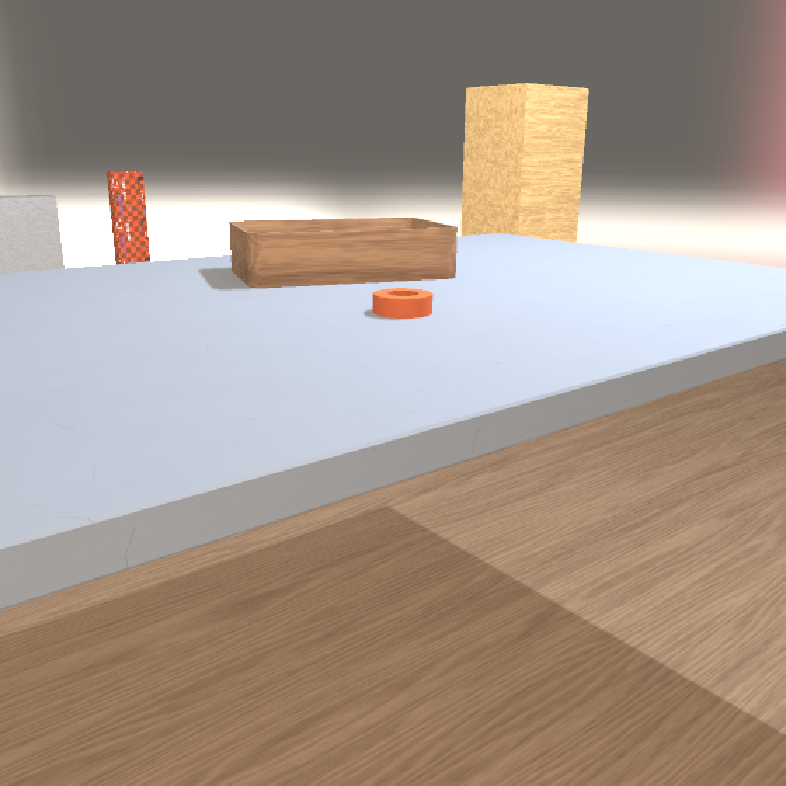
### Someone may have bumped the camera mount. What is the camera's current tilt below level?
Approx. 18 degrees.

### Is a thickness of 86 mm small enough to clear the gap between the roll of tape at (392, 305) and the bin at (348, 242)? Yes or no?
Yes.

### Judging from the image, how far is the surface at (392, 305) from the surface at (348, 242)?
Approx. 200 mm.

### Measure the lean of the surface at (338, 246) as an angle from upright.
Approx. 0 degrees.

